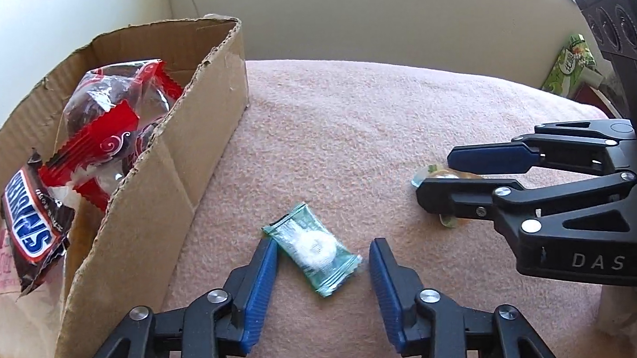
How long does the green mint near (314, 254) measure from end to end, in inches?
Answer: Approx. 1.7 in.
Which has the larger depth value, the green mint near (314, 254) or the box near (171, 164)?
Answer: The green mint.
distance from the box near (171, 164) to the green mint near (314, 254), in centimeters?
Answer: Approx. 7.1 cm.
